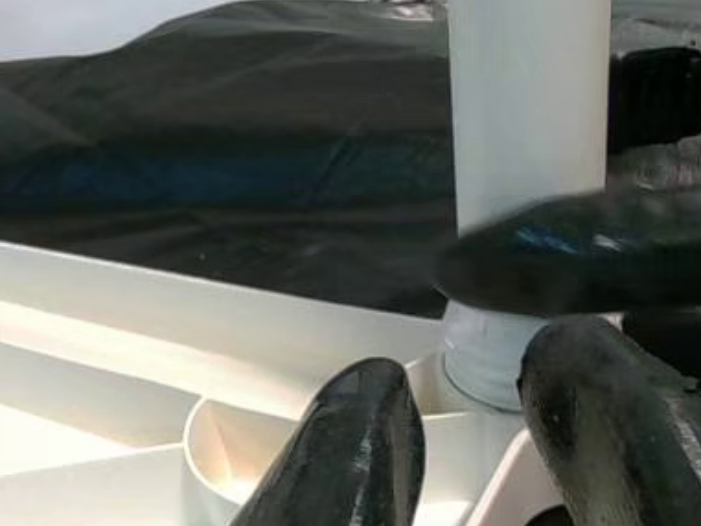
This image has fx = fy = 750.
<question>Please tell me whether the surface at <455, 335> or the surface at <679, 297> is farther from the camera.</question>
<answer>surface at <455, 335></answer>
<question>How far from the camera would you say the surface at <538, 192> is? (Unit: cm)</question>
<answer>16</answer>
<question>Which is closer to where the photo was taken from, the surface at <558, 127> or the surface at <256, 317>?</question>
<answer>surface at <558, 127></answer>
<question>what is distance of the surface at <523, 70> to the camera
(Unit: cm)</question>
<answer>15</answer>
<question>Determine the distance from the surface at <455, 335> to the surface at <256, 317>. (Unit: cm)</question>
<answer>7</answer>
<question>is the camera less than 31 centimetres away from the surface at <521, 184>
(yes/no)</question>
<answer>yes</answer>
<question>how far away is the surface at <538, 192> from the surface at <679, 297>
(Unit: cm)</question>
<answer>4</answer>
